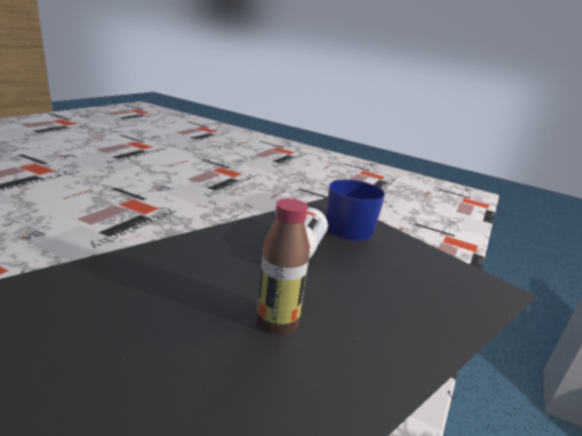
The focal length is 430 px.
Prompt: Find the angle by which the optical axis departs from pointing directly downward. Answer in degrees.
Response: 66 deg

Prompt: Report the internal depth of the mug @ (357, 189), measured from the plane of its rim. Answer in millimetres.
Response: 69 mm

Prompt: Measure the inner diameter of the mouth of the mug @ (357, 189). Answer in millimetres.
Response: 85 mm

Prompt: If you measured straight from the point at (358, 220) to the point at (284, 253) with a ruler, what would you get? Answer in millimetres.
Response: 265 mm

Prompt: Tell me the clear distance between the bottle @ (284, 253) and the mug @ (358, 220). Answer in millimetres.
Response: 207 mm

